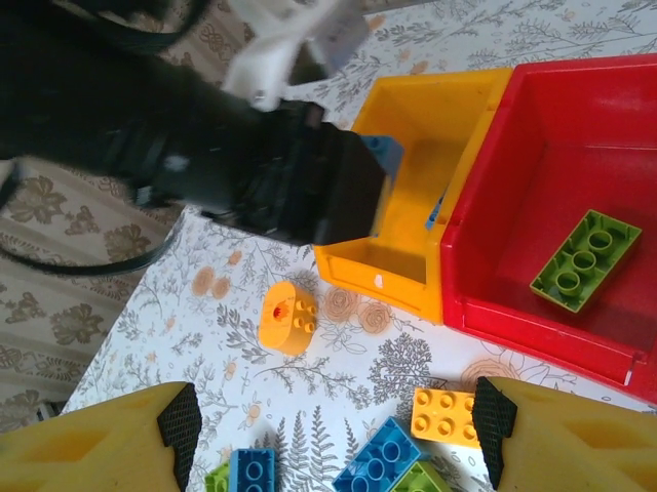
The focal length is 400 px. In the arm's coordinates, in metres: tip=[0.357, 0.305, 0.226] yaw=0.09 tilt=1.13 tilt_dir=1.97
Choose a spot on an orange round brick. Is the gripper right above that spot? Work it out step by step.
Orange round brick: at (290, 318)
Spot straight below the gripper: (526, 464)
Gap right in the image: about -0.157 m
Gap up in the image: about 0.124 m
Image right, in the arm's axes = (cos(yaw), sin(yaw)) = (cos(0.09), sin(0.09)) = (0.996, 0.090)
Image up, in the arm's axes = (-sin(yaw), cos(yaw)) = (-0.090, 0.996)
Move = gap right * image right + gap up * image up = -0.157 * (0.996, 0.090) + 0.124 * (-0.090, 0.996) = (-0.168, 0.109) m
Target = tip + move = (0.357, 0.305) + (-0.168, 0.109) = (0.189, 0.414) m
Length of the move = sqrt((-0.168)^2 + 0.109^2) = 0.200 m
Lined up (within 0.02 m)? 0.200 >= 0.02, so no
